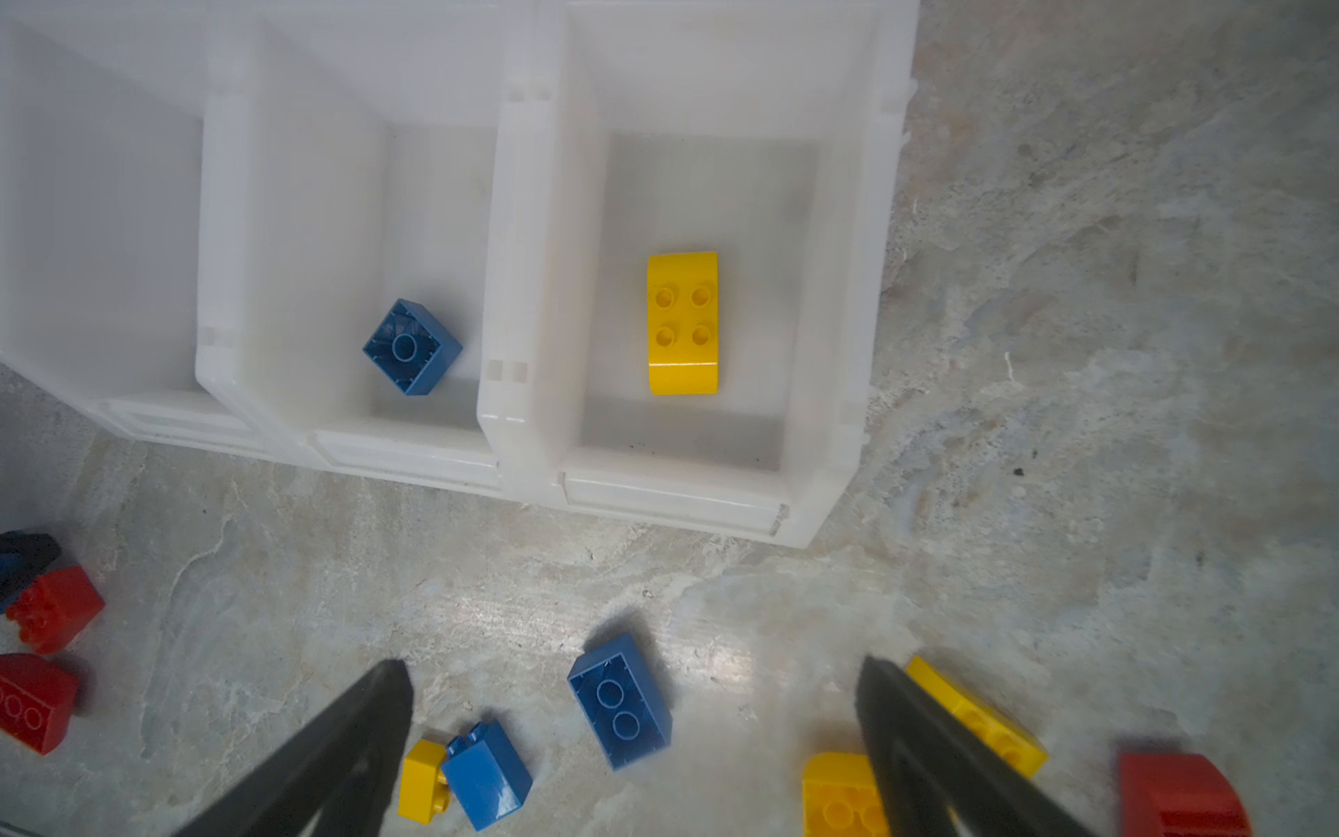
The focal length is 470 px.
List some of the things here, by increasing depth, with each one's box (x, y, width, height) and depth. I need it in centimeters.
1. yellow toy brick: [647, 252, 72, 143]; 21.0 cm
2. yellow toy brick: [802, 753, 87, 84]; 21.2 cm
3. white plastic bin: [480, 0, 436, 545]; 21.9 cm
4. white plastic bin: [197, 3, 323, 492]; 22.4 cm
5. blue toy brick: [568, 633, 104, 138]; 23.0 cm
6. blue toy brick: [363, 299, 99, 96]; 23.6 cm
7. blue toy brick: [442, 722, 89, 109]; 24.6 cm

